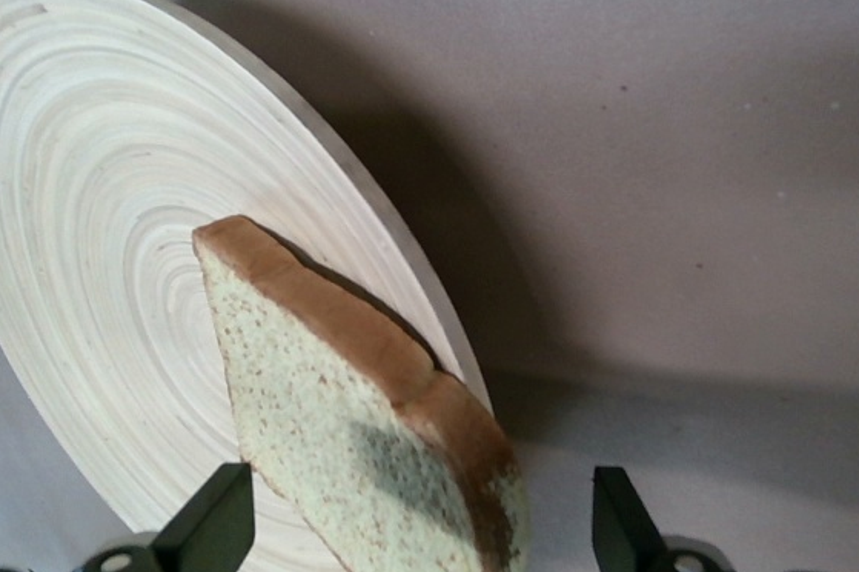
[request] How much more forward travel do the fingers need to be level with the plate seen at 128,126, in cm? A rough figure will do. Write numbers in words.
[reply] Seven centimetres.
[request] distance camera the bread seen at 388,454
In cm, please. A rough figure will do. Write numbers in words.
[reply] Sixteen centimetres.
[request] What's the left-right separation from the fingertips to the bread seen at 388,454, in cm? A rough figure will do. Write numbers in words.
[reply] One centimetre left.
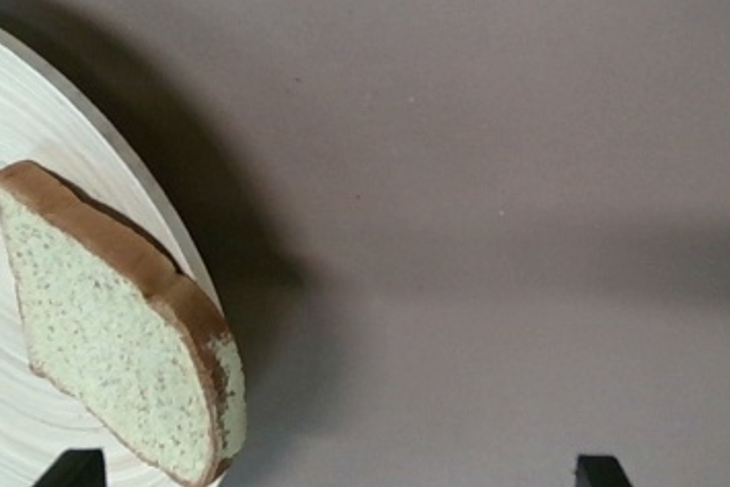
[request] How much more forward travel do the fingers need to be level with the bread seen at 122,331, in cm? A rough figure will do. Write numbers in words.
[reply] Fifteen centimetres.
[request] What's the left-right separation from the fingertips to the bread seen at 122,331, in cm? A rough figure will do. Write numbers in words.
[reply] Ten centimetres left.
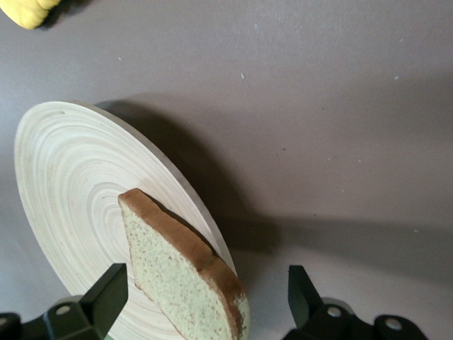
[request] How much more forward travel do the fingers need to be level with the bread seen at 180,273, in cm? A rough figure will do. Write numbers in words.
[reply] Three centimetres.
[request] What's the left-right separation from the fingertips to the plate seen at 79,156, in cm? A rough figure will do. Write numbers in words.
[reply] Thirteen centimetres left.
